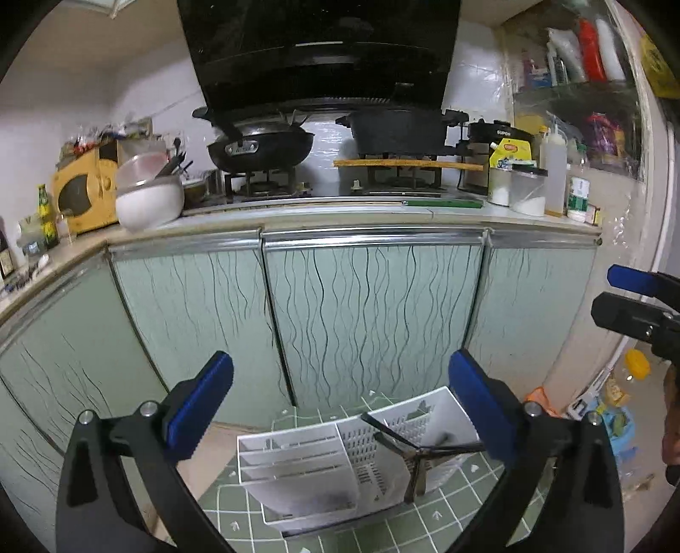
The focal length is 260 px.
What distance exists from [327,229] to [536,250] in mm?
468

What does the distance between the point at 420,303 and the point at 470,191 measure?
533 millimetres

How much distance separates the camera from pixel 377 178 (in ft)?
2.436

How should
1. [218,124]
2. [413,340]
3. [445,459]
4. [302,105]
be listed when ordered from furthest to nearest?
[302,105], [413,340], [218,124], [445,459]

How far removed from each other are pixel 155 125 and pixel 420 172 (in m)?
1.170

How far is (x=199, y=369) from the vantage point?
2.084ft

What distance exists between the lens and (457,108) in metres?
0.814

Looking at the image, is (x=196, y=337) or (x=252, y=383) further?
(x=252, y=383)

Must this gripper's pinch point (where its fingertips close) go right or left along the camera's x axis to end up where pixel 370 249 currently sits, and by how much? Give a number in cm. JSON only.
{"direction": "right", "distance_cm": 5.9}

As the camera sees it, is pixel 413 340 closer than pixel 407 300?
No

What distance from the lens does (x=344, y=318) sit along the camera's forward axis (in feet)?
1.823

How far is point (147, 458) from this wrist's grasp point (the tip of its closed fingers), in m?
0.102

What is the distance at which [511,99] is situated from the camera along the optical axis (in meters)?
0.740

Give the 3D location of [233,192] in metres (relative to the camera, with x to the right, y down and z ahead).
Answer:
(-0.332, -0.278, 0.735)

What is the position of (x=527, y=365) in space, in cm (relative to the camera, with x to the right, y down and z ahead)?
(58.2, 25.8, 62.6)

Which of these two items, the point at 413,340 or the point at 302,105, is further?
the point at 302,105

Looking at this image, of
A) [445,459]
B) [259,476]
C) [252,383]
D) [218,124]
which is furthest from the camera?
[252,383]

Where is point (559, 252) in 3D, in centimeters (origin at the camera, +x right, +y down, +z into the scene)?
(53.9, -7.2, 47.0)

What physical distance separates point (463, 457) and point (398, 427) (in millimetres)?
91

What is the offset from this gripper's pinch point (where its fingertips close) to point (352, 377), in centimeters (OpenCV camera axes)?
(3.3, 20.9, 50.5)

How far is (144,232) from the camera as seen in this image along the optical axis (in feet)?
1.529

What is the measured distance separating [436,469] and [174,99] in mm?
1431

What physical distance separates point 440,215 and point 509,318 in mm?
326

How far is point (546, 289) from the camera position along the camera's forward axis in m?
0.511

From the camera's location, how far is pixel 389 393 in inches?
26.19

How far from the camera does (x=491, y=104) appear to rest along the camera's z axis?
0.781m

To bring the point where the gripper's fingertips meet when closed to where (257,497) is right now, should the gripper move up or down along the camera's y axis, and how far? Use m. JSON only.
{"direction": "down", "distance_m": 0.185}
